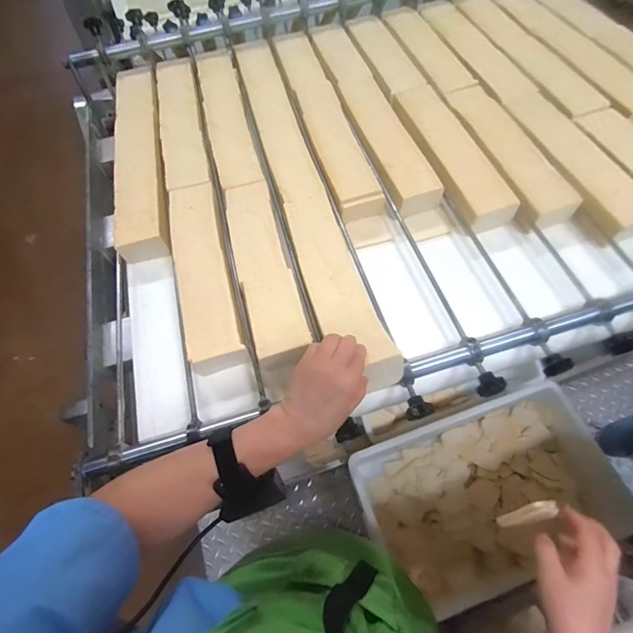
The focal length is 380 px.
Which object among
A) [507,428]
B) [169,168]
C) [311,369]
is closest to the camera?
[311,369]

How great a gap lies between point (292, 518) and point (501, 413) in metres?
0.770

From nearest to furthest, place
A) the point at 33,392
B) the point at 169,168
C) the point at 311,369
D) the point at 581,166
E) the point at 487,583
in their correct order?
1. the point at 311,369
2. the point at 581,166
3. the point at 169,168
4. the point at 487,583
5. the point at 33,392

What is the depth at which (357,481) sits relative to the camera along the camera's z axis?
107.2cm

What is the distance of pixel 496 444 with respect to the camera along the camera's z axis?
118.3 cm

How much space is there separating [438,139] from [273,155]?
30.3cm

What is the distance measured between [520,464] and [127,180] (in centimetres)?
124.8

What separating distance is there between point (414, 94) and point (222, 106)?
386 mm

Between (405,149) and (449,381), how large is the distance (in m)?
0.424

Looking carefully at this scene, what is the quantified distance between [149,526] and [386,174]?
614 mm

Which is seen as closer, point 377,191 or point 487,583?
point 377,191

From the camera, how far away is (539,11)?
852 mm

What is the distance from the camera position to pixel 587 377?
142.5 cm

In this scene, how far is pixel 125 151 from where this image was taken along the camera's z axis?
71.8 centimetres

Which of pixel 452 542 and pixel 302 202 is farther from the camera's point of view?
pixel 452 542

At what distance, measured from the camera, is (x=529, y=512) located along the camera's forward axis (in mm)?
510

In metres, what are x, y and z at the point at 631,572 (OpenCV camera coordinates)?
(0.963, 0.784, 1.165)

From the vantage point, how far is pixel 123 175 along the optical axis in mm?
690

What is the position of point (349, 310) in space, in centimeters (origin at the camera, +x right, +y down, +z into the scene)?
(4.6, -0.9, 53.3)

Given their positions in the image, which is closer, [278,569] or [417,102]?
[278,569]

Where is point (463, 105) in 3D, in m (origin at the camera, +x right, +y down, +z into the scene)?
(0.279, -0.400, 0.722)

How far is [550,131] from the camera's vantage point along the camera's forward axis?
2.183ft

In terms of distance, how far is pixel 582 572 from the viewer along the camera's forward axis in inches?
14.42
